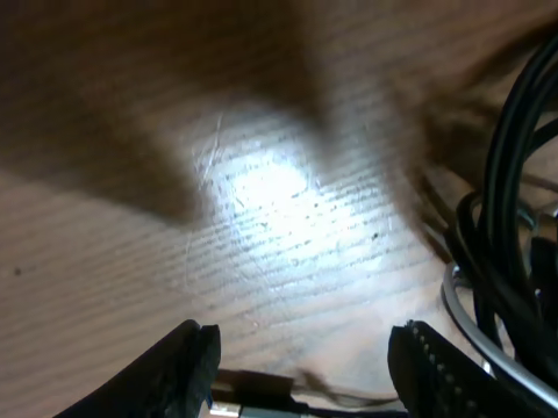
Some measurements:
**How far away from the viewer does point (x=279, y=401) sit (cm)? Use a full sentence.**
The range from the camera to point (x=279, y=401) is 17.1 centimeters.

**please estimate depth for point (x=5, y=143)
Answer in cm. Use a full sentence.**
Point (x=5, y=143) sits 9.6 centimeters from the camera.

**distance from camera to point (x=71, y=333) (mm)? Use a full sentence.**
The z-distance from the camera to point (x=71, y=333) is 132 millimeters.

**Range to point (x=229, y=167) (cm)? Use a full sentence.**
The range from the camera to point (x=229, y=167) is 10.6 centimeters.

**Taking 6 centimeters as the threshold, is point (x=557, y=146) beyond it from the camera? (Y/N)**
Y

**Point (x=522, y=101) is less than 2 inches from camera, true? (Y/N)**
N

